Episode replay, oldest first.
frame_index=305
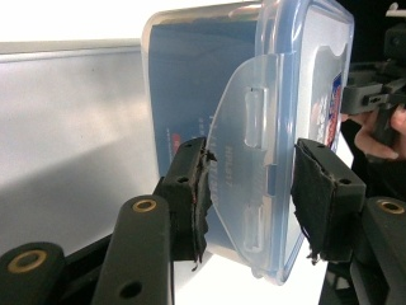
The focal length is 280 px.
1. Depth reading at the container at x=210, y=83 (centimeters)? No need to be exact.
roughly 11cm
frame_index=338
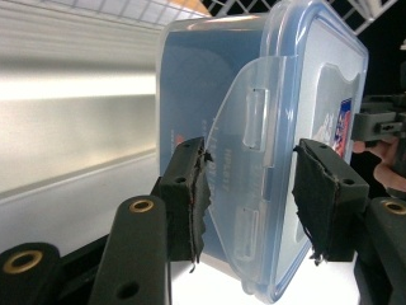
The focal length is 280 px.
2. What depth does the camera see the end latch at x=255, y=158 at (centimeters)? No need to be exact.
roughly 11cm
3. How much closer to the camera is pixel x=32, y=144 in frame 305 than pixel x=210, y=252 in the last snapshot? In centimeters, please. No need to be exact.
3cm
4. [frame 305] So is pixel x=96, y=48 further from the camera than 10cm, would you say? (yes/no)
yes
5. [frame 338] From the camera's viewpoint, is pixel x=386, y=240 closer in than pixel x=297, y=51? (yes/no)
yes
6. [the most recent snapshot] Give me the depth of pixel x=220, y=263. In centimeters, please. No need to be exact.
roughly 15cm
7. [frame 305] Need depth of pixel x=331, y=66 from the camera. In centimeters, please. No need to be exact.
roughly 18cm
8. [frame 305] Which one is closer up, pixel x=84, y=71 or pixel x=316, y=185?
pixel x=316, y=185
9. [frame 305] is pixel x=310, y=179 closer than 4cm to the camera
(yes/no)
no
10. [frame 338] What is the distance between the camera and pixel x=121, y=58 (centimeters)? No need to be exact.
roughly 26cm
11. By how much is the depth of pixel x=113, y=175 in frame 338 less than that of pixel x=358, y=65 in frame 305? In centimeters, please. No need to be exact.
9cm
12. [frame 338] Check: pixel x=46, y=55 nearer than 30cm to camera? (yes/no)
yes
